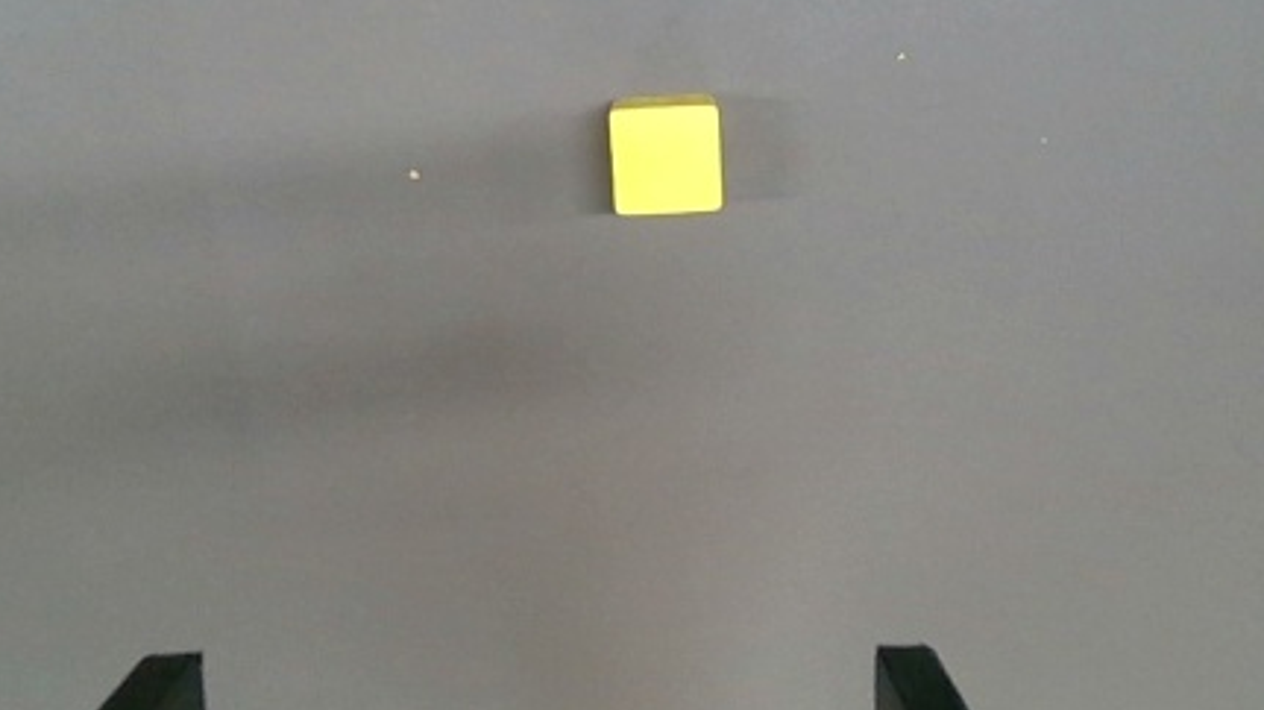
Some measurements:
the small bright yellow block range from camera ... 52 centimetres
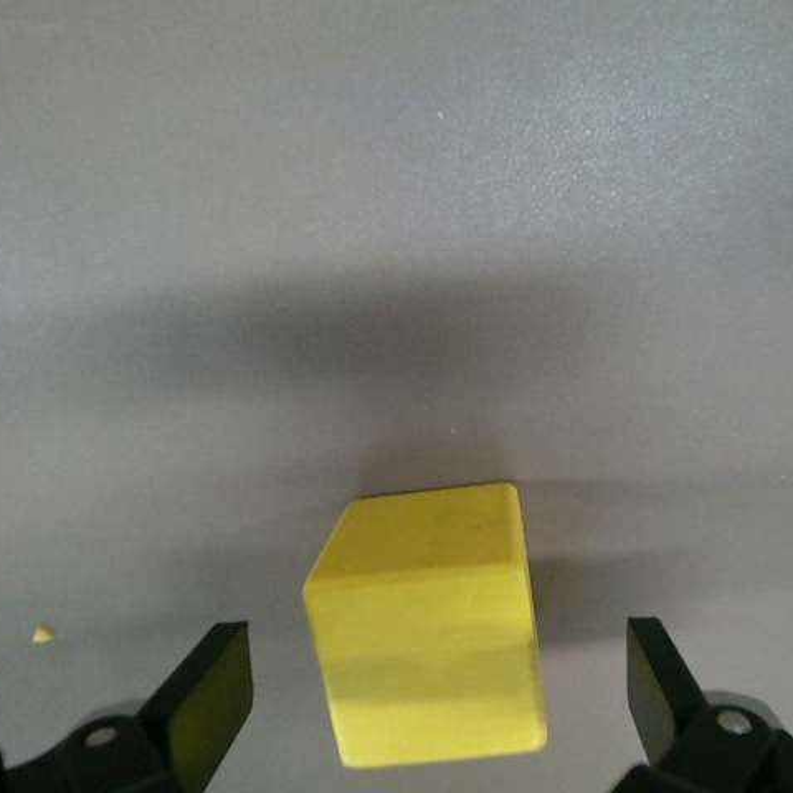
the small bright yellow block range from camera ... 14 centimetres
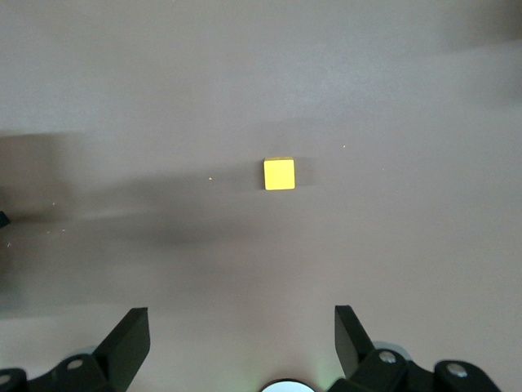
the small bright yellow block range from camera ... 53 centimetres
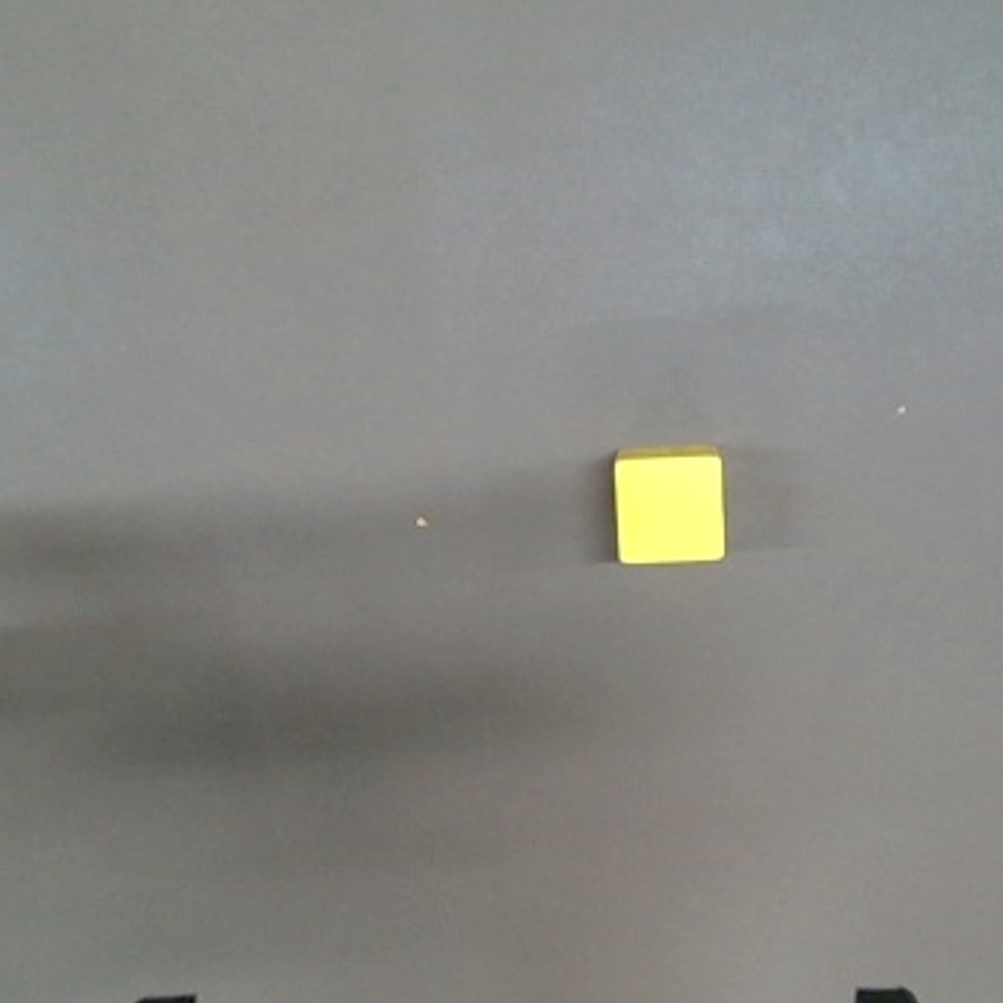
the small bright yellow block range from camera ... 52 centimetres
